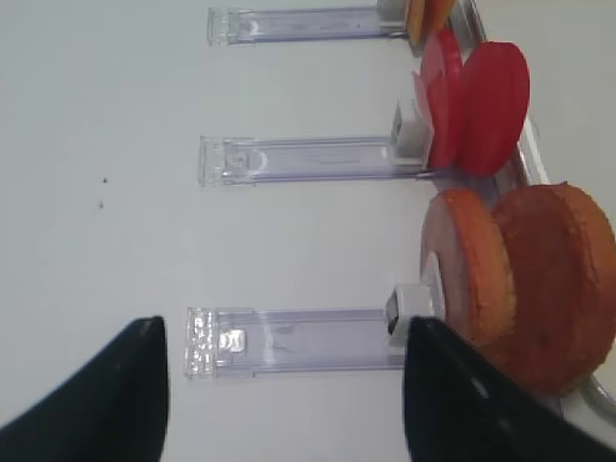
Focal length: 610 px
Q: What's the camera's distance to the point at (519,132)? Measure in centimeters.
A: 33.1 cm.
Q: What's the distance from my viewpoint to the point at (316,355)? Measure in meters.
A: 0.329 m.
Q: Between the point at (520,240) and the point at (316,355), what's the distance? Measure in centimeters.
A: 11.9 cm.
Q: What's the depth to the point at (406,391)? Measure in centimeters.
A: 11.8 cm.
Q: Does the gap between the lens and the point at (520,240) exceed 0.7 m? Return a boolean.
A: False
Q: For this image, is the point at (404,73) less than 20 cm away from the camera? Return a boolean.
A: False
